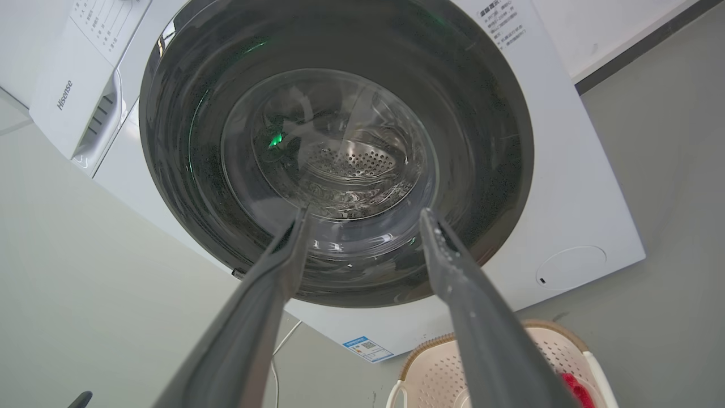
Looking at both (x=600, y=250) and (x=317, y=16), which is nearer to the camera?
(x=317, y=16)

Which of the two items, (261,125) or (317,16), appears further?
(261,125)

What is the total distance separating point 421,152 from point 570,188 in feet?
0.723

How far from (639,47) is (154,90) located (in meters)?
1.111

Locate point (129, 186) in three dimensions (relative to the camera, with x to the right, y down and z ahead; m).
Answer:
(-0.370, -0.024, 0.440)

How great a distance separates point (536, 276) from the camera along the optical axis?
495mm

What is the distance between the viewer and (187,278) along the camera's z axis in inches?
45.72

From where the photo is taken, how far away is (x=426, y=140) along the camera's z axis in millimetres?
352

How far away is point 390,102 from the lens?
0.339 m

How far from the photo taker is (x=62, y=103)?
384 mm

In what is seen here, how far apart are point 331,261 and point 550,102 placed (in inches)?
15.26

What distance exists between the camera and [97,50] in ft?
1.136

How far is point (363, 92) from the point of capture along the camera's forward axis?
34.3 centimetres

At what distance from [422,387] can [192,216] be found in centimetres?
51.0

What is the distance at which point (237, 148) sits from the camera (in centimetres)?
39.5

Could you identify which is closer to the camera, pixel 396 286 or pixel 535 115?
pixel 535 115

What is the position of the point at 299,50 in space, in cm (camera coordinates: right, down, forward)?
(-6.3, -15.9, 29.2)

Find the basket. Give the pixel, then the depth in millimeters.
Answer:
[430, 374], 526 millimeters
